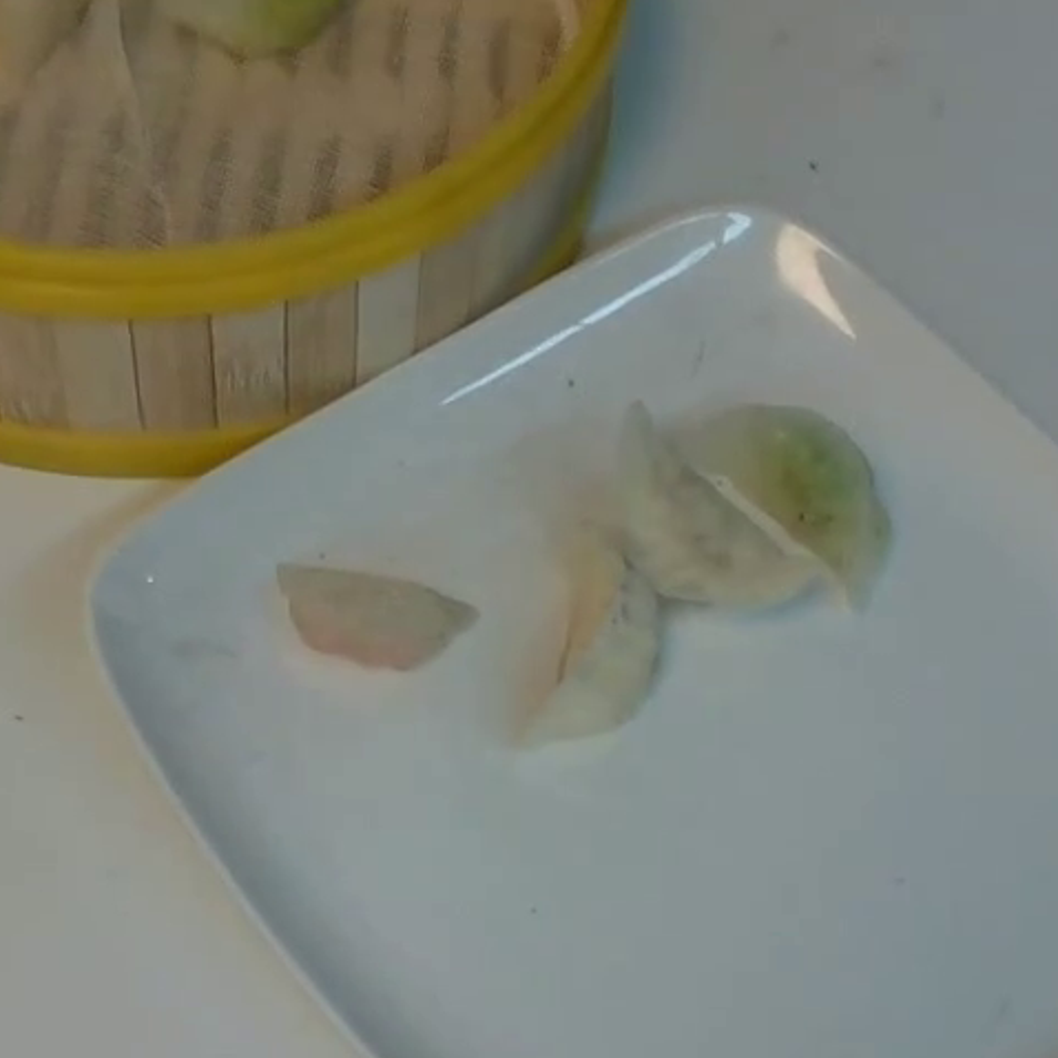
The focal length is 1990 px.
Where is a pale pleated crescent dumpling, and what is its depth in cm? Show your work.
Pixel: (782, 452)
Edge pixels: (727, 412), (884, 549)
Apparent size = √((884 - 727)² + (549 - 412)²) = 208 px
Physical size ≈ 5.6 cm
Depth = focal length · physical size / apparent size = 1990 · 5.6 / 208 = 53.6 cm
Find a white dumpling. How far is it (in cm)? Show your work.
Pixel: (713, 558)
Edge pixels: (618, 470), (770, 606)
Apparent size = √((770 - 618)² + (606 - 470)²) = 204 px
Physical size ≈ 5.3 cm
Depth = focal length · physical size / apparent size = 1990 · 5.3 / 204 = 51.7 cm
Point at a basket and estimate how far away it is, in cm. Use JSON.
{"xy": [65, 359], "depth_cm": 47.5}
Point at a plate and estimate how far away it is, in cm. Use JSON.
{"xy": [753, 946], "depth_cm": 45.4}
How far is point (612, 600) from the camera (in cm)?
47.7
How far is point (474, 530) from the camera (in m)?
0.504
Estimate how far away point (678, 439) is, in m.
0.523
